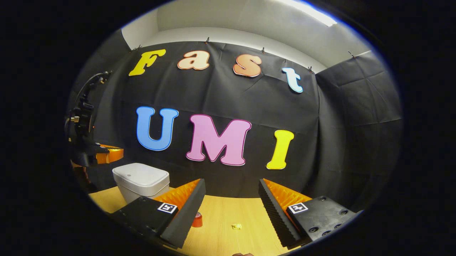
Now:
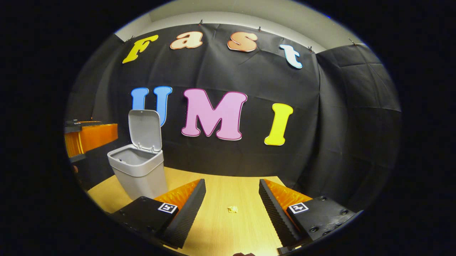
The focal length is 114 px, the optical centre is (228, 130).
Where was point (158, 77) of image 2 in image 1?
[165, 98]
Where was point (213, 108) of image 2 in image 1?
[219, 135]
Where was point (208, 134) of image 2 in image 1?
[212, 159]
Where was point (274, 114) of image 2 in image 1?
[276, 141]
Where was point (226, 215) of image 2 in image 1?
[230, 231]
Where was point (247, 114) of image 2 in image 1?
[250, 141]
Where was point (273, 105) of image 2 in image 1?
[276, 132]
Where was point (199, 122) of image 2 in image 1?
[204, 148]
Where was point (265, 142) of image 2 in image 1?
[268, 167]
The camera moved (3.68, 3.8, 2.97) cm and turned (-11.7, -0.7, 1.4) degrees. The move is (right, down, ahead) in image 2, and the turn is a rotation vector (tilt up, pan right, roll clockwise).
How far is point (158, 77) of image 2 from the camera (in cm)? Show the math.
Match in image 1: (165, 98)
Lens distortion: too large to triangulate
Depth ≈ 58.6 cm
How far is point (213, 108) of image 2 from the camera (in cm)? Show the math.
Match in image 1: (219, 135)
Lens distortion: small
Corrected for the turn = (219, 135) rotated by (11.7, 0.7, -1.4) degrees = (220, 112)
Disparity in x = 220 - 213 = 7 px, too small to triangulate
Depth ≈ 66.2 cm
